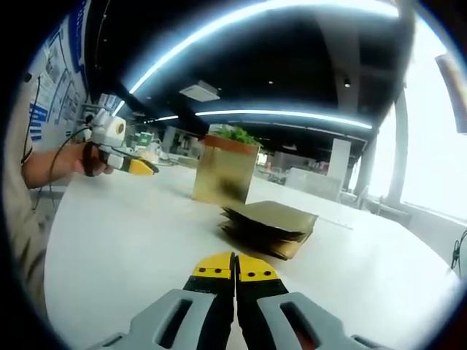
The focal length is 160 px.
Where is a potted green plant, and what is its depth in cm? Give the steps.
Pixel: (228, 160)
Edge pixels: (200, 159), (252, 172)
Apparent span = √((252 - 200)² + (172 - 159)²) = 54 px
Physical span ≈ 12.3 cm
Depth = focal length × physical span / apparent span = 160 × 12.3 / 54 = 36.4 cm
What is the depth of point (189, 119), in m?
5.262
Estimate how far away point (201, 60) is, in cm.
250.5
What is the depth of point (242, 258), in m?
0.096
